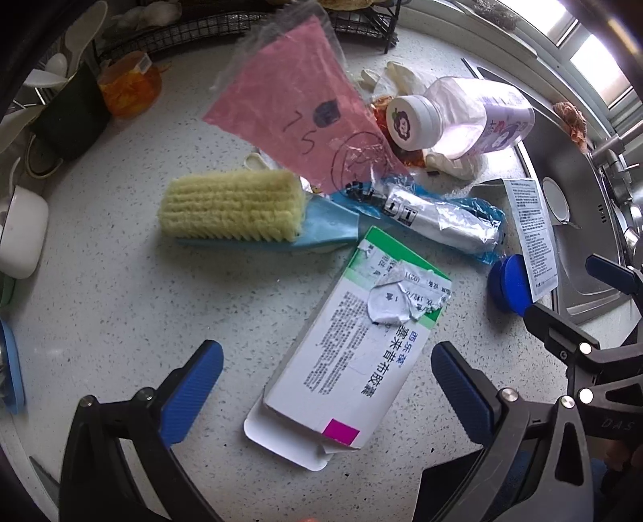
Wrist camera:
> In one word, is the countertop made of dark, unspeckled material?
No
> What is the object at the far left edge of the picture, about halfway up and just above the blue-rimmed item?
A white pot or cup
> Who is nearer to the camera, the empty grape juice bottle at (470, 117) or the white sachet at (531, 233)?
the empty grape juice bottle
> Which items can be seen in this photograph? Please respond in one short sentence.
A scrub brush, a pink plastic bag, a plastic bottle, an open box, a blue lid, a sink, a wire rack and kitchen utensils are in view.
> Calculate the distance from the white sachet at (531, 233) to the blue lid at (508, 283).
4.9 cm
